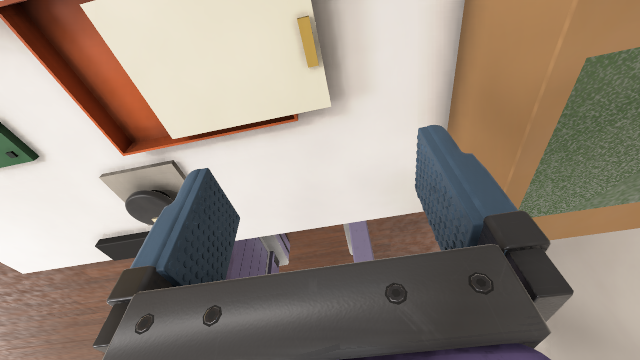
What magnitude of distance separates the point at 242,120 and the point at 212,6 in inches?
4.08

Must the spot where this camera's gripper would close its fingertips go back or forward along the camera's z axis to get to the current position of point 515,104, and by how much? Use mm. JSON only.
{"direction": "forward", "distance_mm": 73}

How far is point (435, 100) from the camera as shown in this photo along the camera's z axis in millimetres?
319

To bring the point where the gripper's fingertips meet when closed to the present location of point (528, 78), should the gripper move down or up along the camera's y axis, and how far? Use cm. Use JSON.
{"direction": "up", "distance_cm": 7.0}

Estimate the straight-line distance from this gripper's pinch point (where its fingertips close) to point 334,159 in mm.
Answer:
245

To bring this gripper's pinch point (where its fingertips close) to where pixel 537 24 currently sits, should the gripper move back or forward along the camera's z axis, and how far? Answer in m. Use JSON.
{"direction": "forward", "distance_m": 0.039}

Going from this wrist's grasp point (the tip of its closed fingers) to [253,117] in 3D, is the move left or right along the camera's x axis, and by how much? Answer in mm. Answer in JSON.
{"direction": "left", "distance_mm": 69}

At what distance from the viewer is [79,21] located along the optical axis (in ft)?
0.819

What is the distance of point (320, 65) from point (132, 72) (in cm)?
17.5

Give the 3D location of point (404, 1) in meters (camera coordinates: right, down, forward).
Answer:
(0.079, -0.167, 0.250)

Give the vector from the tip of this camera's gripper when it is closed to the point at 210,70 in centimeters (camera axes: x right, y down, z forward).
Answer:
(-10.1, -10.2, 11.8)

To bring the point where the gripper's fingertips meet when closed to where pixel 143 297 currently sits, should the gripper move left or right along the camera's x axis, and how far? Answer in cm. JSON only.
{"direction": "left", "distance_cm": 4.6}

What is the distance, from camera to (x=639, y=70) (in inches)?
6.67

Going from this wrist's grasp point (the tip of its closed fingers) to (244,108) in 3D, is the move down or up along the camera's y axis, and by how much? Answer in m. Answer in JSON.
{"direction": "up", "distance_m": 0.073}

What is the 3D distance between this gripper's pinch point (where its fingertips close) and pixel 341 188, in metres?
0.284

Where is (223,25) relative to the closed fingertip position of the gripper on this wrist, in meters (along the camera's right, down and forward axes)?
(-0.080, -0.129, 0.094)

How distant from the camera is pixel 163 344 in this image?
0.200 ft

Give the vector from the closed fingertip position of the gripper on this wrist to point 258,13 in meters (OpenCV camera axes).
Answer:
(-0.049, -0.136, 0.089)

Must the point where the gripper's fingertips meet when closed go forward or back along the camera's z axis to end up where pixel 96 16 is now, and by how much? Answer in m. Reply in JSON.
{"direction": "forward", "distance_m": 0.086}

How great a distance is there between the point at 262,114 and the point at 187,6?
4.23 inches
